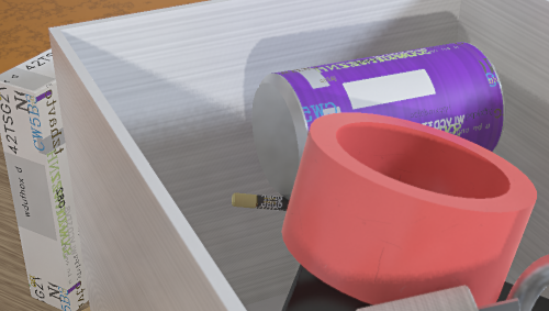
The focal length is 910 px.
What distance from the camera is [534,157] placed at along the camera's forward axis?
0.540 meters

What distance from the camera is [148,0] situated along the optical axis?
2.919 metres

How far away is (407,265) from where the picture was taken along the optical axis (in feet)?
1.145

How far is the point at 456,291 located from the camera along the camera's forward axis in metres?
0.337

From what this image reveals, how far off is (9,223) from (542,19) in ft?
1.409

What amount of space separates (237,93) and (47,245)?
0.168 meters

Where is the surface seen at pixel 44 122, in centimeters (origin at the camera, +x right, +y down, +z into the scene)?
(-13.7, -2.0, 54.3)

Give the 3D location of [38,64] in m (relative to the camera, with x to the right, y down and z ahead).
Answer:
(-0.146, -0.056, 0.564)

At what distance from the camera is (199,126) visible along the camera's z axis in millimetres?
535

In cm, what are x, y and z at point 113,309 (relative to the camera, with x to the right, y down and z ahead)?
(-8.5, 8.2, 48.2)

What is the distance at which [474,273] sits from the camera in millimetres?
356

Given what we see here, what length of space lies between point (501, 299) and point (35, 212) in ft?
0.970

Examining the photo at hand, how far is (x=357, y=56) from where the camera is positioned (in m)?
0.560

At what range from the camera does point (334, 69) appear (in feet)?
1.508

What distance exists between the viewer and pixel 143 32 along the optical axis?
0.493 meters
